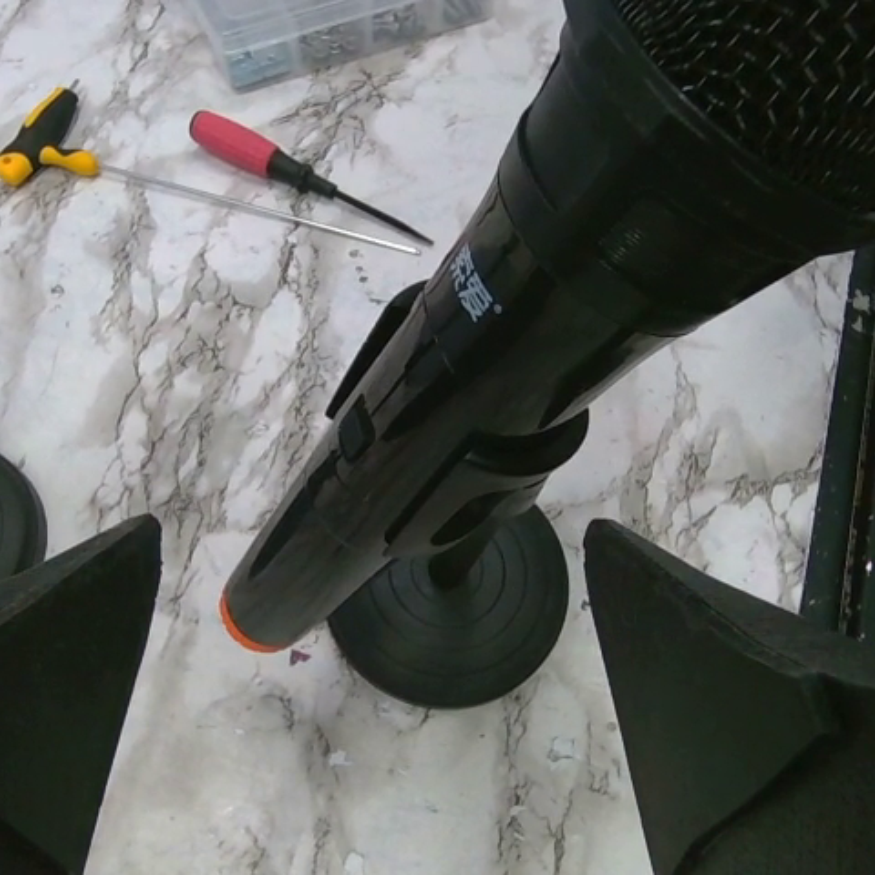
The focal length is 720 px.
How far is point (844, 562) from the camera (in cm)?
34.3
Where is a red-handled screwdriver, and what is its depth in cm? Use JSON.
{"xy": [225, 137], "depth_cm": 42.0}
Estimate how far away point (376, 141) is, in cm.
44.7
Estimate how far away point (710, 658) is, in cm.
9.1
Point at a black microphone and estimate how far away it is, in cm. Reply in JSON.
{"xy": [702, 146], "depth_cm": 7.4}
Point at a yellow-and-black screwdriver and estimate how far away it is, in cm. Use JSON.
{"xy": [35, 150], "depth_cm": 42.1}
